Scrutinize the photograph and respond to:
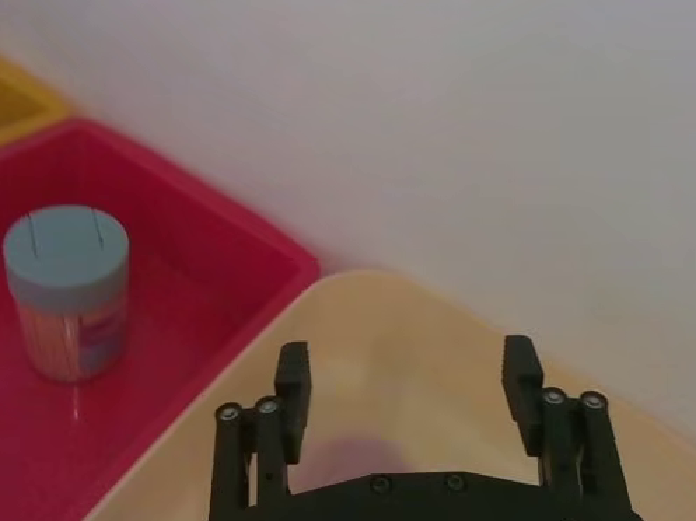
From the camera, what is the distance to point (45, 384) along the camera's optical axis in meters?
0.279

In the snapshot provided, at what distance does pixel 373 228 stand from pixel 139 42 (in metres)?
0.171

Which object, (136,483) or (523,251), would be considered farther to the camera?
(523,251)

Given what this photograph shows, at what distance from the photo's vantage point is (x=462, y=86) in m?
0.229

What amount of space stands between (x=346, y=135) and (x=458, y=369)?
13.8 cm

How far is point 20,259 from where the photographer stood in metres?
0.233

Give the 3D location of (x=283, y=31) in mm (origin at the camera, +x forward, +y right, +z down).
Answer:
(263, -31, -111)

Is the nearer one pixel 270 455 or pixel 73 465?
pixel 270 455

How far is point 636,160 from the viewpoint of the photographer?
0.206 metres

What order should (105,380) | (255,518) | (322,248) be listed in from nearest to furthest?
(255,518) < (105,380) < (322,248)

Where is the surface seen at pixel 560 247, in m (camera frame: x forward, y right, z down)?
(0.244, 0.097, -0.006)

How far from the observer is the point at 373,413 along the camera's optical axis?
31.3cm

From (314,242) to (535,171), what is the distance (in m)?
0.141

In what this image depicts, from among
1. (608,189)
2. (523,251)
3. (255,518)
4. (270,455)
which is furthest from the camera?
(523,251)

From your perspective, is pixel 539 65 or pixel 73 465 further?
pixel 73 465

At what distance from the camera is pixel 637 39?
18.4 centimetres

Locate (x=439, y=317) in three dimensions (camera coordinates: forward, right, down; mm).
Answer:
(285, 47, 29)

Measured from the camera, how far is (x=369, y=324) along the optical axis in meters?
0.309

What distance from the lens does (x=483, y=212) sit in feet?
0.842

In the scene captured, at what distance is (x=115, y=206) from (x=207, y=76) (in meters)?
0.098

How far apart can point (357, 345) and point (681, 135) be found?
0.648ft

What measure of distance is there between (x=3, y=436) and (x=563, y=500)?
0.833 feet

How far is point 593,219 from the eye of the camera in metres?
0.228
